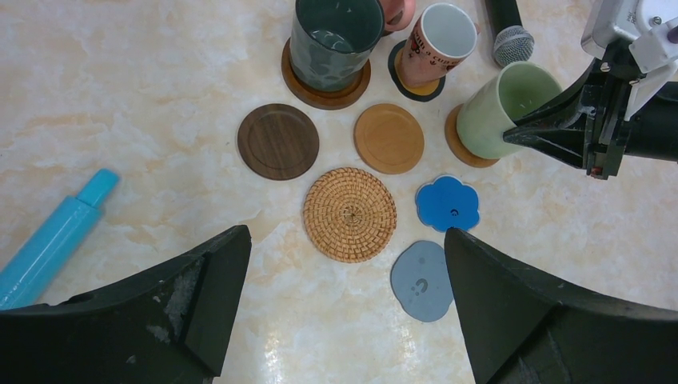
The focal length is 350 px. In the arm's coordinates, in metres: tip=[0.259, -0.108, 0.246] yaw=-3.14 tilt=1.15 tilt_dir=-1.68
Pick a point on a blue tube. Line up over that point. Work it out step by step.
Blue tube: at (31, 270)
Spot straight below the gripper: (290, 266)
Gap right in the picture: about -0.217 m
Gap up in the picture: about -0.010 m
Picture right, in the arm's axes = (cos(yaw), sin(yaw)) = (cos(-3.14), sin(-3.14)) = (-1.000, -0.002)
Picture up, in the arm's axes = (-sin(yaw), cos(yaw)) = (0.002, -1.000)
Move = gap right * picture right + gap up * picture up = -0.217 * (-1.000, -0.002) + (-0.010) * (0.002, -1.000) = (0.217, 0.010) m
New position = tip + move = (0.259, -0.108) + (0.217, 0.010) = (0.476, -0.098) m
Length of the move = sqrt(0.217^2 + 0.010^2) = 0.217 m
Lined up before moving (within 0.02 m)? 0.217 >= 0.02, so no
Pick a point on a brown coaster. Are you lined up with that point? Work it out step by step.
Brown coaster: at (349, 206)
Spot straight below the gripper: (290, 266)
Gap right in the picture: about 0.062 m
Gap up in the picture: about 0.067 m
Picture right, in the arm's axes = (cos(yaw), sin(yaw)) = (cos(-3.14), sin(-3.14)) = (-1.000, -0.002)
Picture up, in the arm's axes = (-sin(yaw), cos(yaw)) = (0.002, -1.000)
Move = gap right * picture right + gap up * picture up = 0.062 * (-1.000, -0.002) + 0.067 * (0.002, -1.000) = (-0.062, -0.067) m
New position = tip + move = (0.259, -0.108) + (-0.062, -0.067) = (0.197, -0.175) m
Length of the move = sqrt((-0.062)^2 + (-0.067)^2) = 0.091 m
Lined up (within 0.02 m)? 0.091 >= 0.02, so no
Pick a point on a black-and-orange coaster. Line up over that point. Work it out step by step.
Black-and-orange coaster: at (422, 94)
Spot straight below the gripper: (290, 266)
Gap right in the picture: about 0.160 m
Gap up in the picture: about 0.223 m
Picture right, in the arm's axes = (cos(yaw), sin(yaw)) = (cos(-3.14), sin(-3.14)) = (-1.000, -0.002)
Picture up, in the arm's axes = (-sin(yaw), cos(yaw)) = (0.002, -1.000)
Move = gap right * picture right + gap up * picture up = 0.160 * (-1.000, -0.002) + 0.223 * (0.002, -1.000) = (-0.160, -0.223) m
New position = tip + move = (0.259, -0.108) + (-0.160, -0.223) = (0.099, -0.331) m
Length of the move = sqrt((-0.160)^2 + (-0.223)^2) = 0.274 m
Lined up before moving (within 0.02 m)? 0.274 >= 0.02, so no
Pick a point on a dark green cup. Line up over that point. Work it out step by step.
Dark green cup: at (337, 27)
Spot straight below the gripper: (290, 266)
Gap right in the picture: about 0.036 m
Gap up in the picture: about 0.268 m
Picture right, in the arm's axes = (cos(yaw), sin(yaw)) = (cos(-3.14), sin(-3.14)) = (-1.000, -0.002)
Picture up, in the arm's axes = (-sin(yaw), cos(yaw)) = (0.002, -1.000)
Move = gap right * picture right + gap up * picture up = 0.036 * (-1.000, -0.002) + 0.268 * (0.002, -1.000) = (-0.035, -0.268) m
New position = tip + move = (0.259, -0.108) + (-0.035, -0.268) = (0.224, -0.376) m
Length of the move = sqrt((-0.035)^2 + (-0.268)^2) = 0.270 m
Lined up before moving (within 0.02 m)? 0.270 >= 0.02, so no
